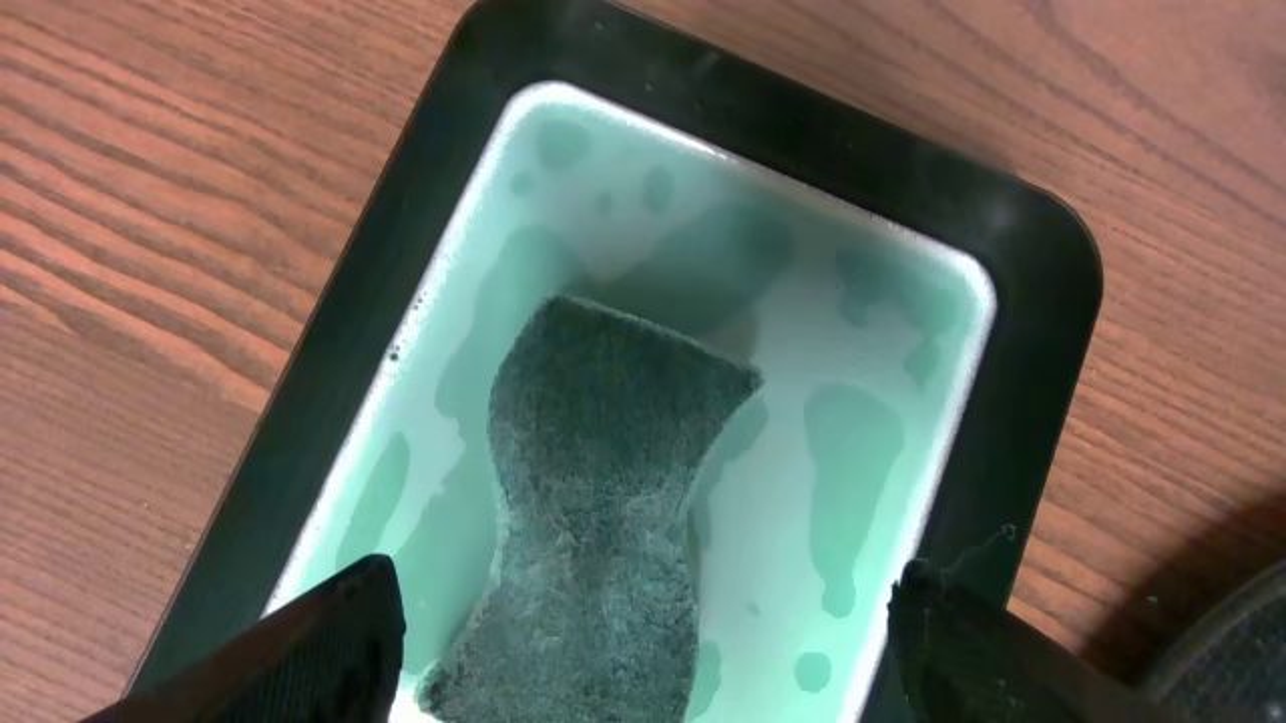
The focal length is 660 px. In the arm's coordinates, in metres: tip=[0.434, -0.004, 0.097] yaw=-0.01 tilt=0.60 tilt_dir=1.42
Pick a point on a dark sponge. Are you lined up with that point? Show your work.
Dark sponge: pixel (617, 398)
Going straight down, the gripper lands at: (616, 535)
Offset right in the image ≈ 0.000 m
Offset up in the image ≈ 0.034 m
Image right, in the arm's axes = (cos(yaw), sin(yaw)) = (cos(-0.01), sin(-0.01)) = (1.000, -0.010)
Image up, in the arm's axes = (-sin(yaw), cos(yaw)) = (0.010, 1.000)
Move = offset right × image right + offset up × image up = 0.000 × (1.000, -0.010) + 0.034 × (0.010, 1.000) = (0.000, 0.034) m
Goal = tip + move = (0.434, -0.004) + (0.000, 0.034) = (0.434, 0.030) m
Length of the move = √(0.000² + 0.034²) = 0.034 m
Lined up (within 0.02 m)? 0.034 ≥ 0.02, so no
